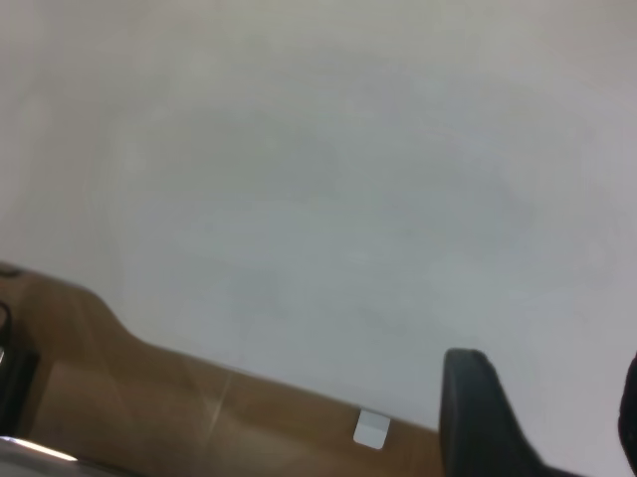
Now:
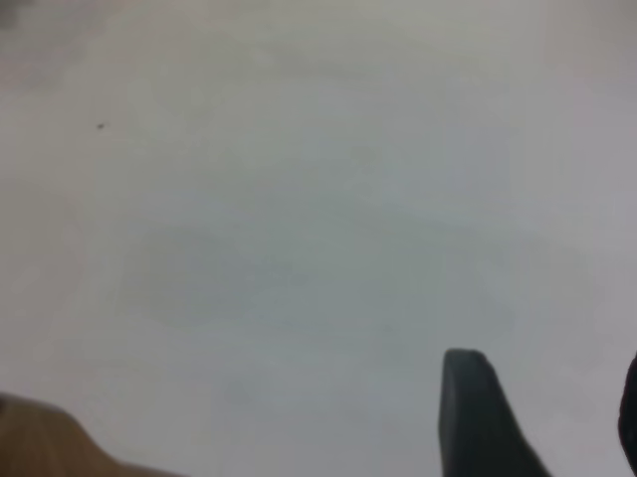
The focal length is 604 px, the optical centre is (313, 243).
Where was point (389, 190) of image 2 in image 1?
[426, 88]
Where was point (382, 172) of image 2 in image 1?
[421, 67]
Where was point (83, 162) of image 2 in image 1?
[105, 37]
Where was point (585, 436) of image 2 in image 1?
[594, 353]
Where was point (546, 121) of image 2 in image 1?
[605, 19]
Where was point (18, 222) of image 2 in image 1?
[40, 100]
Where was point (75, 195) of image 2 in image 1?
[97, 74]
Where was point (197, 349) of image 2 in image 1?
[220, 244]
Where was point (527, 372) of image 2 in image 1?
[545, 288]
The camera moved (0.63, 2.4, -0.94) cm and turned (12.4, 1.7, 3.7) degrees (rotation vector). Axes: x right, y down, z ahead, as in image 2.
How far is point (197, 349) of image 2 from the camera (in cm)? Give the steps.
In image 1: (220, 244)
Lens distortion: small
With the camera's turn undone = (220, 244) rotated by (-12.4, -1.7, -3.7) degrees = (203, 384)
Disparity in y = 384 - 349 = 35 px
Pixels from centre = 384 - 243 = 141 px
Depth = (focal length × move down - pixels from centre × move ahead) / disparity = (604 × 2.4 - 141 × (-0.94)) / 35 = (1449.6 - (-132.54)) / 35 = 1582.14 / 35 = 45.2 cm
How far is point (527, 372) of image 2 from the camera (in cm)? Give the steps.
In image 1: (545, 288)
Lens distortion: small
With the camera's turn undone = (545, 288) rotated by (-12.4, -1.7, -3.7) degrees = (540, 407)
Disparity in y = 407 - 372 = 35 px
Pixels from centre = 407 - 243 = 164 px
Depth = (focal length × move down - pixels from centre × move ahead) / disparity = (604 × 2.4 - 164 × (-0.94)) / 35 = (1449.6 - (-154.16)) / 35 = 1603.76 / 35 = 45.8 cm
